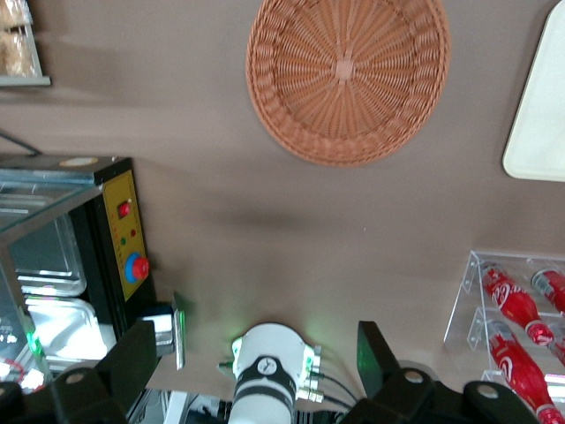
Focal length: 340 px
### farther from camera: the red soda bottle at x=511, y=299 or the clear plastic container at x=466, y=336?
Of the red soda bottle at x=511, y=299 and the clear plastic container at x=466, y=336, the one sitting further away is the clear plastic container.

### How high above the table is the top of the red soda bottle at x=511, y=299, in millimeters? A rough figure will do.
The top of the red soda bottle at x=511, y=299 is 182 millimetres above the table.

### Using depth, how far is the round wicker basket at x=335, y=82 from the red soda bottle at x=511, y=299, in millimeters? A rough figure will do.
The distance of the round wicker basket at x=335, y=82 from the red soda bottle at x=511, y=299 is about 451 millimetres.

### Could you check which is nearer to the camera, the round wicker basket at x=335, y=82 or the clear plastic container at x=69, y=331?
Of the round wicker basket at x=335, y=82 and the clear plastic container at x=69, y=331, the shallower in depth is the round wicker basket.

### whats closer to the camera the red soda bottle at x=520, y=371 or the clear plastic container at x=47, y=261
Between the red soda bottle at x=520, y=371 and the clear plastic container at x=47, y=261, the lens is nearest to the red soda bottle.

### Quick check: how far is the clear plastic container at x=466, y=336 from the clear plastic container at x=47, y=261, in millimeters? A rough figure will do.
The distance of the clear plastic container at x=466, y=336 from the clear plastic container at x=47, y=261 is about 845 millimetres.

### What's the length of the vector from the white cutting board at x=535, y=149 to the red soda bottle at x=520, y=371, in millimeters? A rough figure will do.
The vector from the white cutting board at x=535, y=149 to the red soda bottle at x=520, y=371 has a length of 353 millimetres.

